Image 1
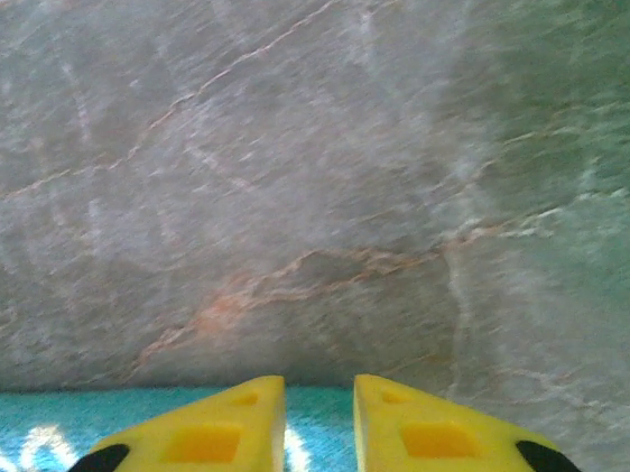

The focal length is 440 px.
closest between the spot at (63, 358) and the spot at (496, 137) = The spot at (496, 137)
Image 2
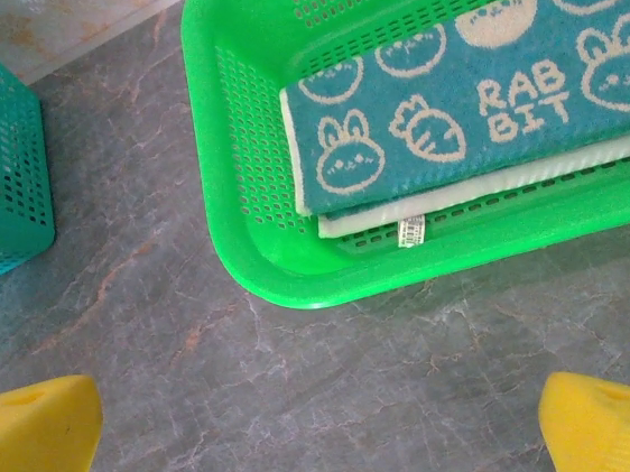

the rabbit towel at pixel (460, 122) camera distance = 288 millimeters
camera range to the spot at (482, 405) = 271 millimeters
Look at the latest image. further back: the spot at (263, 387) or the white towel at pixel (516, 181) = The spot at (263, 387)
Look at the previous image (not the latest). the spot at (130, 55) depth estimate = 115 millimeters
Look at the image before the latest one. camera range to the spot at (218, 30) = 111 millimeters
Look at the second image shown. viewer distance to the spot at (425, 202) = 292 millimeters
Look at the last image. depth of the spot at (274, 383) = 326 millimeters
